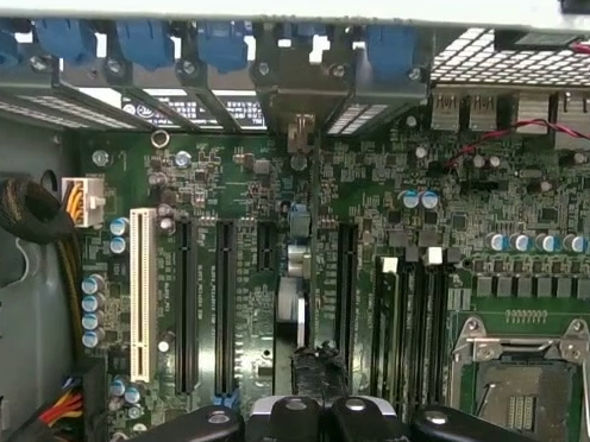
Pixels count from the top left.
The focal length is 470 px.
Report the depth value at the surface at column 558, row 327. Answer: 24.5 cm from the camera.
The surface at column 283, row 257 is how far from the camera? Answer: It's roughly 23.9 cm from the lens.
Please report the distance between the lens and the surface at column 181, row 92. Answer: The depth is 14.2 cm.
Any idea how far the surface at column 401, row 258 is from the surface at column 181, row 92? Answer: I get 13.6 cm.
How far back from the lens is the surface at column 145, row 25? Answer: I'd estimate 11.0 cm.
